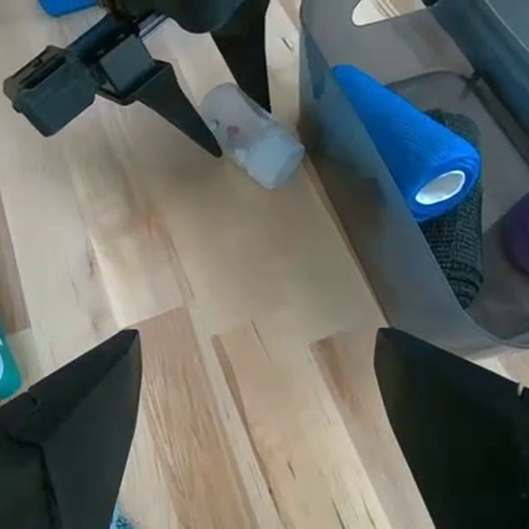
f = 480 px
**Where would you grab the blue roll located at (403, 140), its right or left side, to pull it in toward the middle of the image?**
left

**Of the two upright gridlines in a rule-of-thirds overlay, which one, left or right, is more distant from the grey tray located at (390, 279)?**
left

